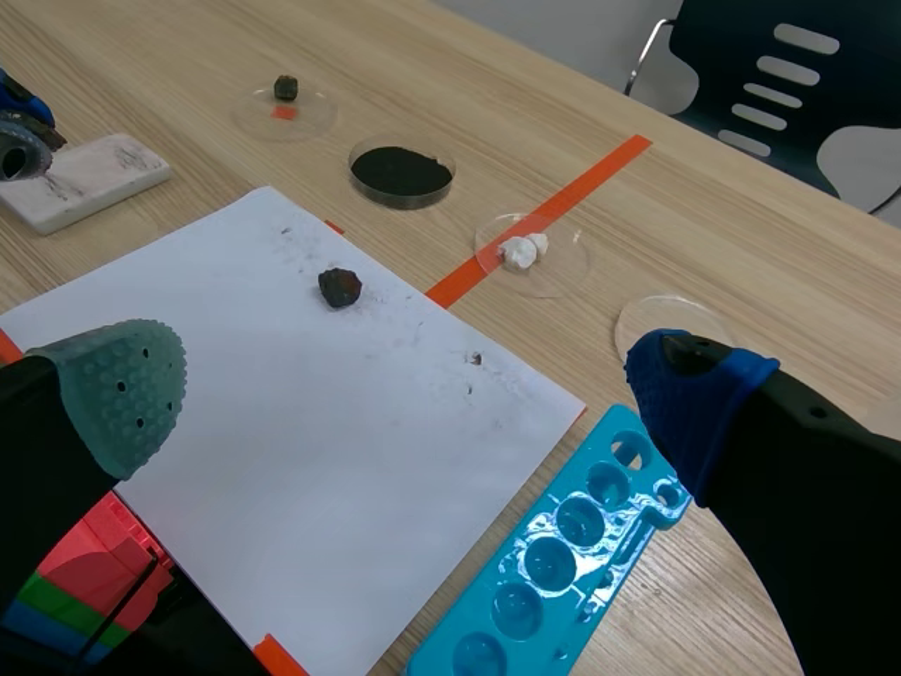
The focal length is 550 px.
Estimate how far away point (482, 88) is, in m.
0.571
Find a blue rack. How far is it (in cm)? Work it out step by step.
Pixel: (563, 551)
Opposite edges: (510, 535), (604, 611)
Size in pixels = sqrt((604 - 510)**2 + (611 - 535)**2) = 121 px
True size ~ 5.5 cm
Distance = focal length * true size / size in pixels = 550 * 5.5 / 121 = 25.0 cm
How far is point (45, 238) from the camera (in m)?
0.365
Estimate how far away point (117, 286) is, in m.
0.349
